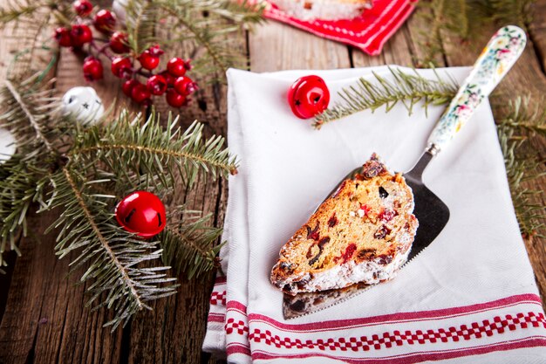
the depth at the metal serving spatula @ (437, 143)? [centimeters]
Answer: Depth: 53.9 centimeters.
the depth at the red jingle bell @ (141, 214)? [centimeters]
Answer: Depth: 47.1 centimeters.
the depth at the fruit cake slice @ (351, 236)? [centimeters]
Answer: Depth: 48.0 centimeters.
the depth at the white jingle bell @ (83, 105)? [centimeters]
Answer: Depth: 55.5 centimeters.
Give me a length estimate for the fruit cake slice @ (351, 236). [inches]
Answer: Around 3.9 inches, longest side.
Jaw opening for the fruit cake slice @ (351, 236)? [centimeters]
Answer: roughly 6.1 centimeters
